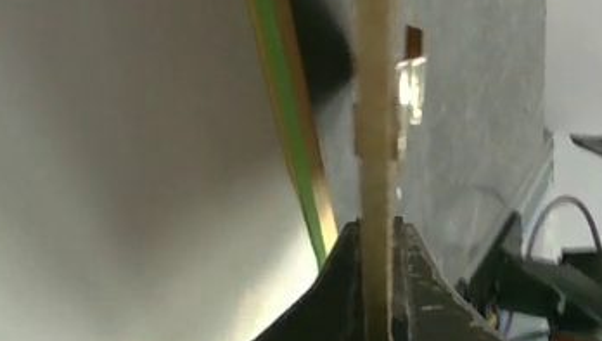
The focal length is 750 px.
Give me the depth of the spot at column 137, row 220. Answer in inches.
Approx. 12.3 inches

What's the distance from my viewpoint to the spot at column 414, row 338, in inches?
Approx. 3.4 inches

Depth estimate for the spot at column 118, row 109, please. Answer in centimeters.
Approx. 29.5 centimeters

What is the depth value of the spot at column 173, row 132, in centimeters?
Approx. 32.5 centimeters

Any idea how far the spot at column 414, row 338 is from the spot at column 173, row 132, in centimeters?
Approx. 24.9 centimeters

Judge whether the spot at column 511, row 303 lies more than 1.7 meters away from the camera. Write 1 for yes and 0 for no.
0

